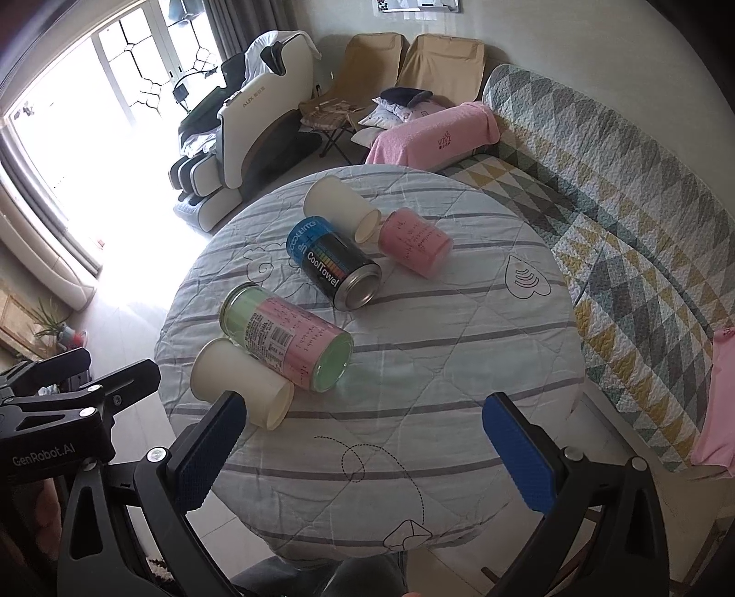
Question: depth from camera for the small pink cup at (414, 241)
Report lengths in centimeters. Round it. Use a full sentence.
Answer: Looking through the camera, the small pink cup at (414, 241) is about 29 centimeters away.

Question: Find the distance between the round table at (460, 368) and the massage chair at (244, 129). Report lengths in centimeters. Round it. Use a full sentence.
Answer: distance from the round table at (460, 368) to the massage chair at (244, 129) is roughly 169 centimeters

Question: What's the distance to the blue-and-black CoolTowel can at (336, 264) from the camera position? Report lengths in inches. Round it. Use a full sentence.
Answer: The blue-and-black CoolTowel can at (336, 264) lies at roughly 11 inches from the camera.

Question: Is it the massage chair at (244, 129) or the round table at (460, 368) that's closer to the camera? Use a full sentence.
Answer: Between the massage chair at (244, 129) and the round table at (460, 368), the lens is nearest to the round table.

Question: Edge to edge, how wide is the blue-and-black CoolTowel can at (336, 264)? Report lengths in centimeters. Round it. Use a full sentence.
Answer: Side to side, the width of the blue-and-black CoolTowel can at (336, 264) is about 6 centimeters.

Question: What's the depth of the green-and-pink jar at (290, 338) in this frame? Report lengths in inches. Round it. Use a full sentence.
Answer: The distance from the camera to the green-and-pink jar at (290, 338) is 10 inches.

